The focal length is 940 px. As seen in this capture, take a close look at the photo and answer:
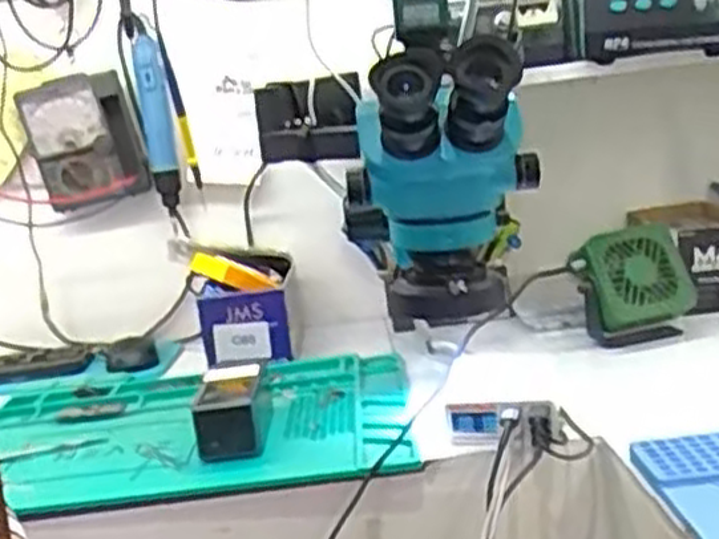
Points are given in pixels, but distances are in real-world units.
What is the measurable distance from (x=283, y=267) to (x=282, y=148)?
17.5cm

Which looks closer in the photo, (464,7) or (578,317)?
(464,7)

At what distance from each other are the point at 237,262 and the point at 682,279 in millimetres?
453

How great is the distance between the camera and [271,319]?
3.178 ft

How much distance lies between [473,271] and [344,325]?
441 millimetres

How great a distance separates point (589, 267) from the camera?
93.5cm

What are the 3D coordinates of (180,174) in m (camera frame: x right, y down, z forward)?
(-0.201, -0.106, 1.050)

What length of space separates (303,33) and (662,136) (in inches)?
16.15

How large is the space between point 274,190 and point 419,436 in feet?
1.514

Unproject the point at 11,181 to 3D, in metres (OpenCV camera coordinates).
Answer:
(-0.383, -0.097, 1.027)

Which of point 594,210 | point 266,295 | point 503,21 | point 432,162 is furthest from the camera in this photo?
point 594,210

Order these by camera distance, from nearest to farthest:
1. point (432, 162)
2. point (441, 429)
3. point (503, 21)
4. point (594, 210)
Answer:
point (432, 162) < point (441, 429) < point (503, 21) < point (594, 210)

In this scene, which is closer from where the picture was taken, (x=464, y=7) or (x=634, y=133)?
(x=464, y=7)

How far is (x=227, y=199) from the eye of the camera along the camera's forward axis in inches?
42.44

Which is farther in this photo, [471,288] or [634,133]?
[634,133]

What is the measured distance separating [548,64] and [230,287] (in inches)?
15.23

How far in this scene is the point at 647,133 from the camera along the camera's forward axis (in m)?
1.030

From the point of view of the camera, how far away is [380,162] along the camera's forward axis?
2.224 ft

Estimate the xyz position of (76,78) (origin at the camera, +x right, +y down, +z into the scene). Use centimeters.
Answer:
(-30.5, -20.5, 100.7)

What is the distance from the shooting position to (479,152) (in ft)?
2.200

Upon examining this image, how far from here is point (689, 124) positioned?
1021 millimetres

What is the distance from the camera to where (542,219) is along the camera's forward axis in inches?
45.82

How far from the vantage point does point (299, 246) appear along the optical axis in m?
1.176
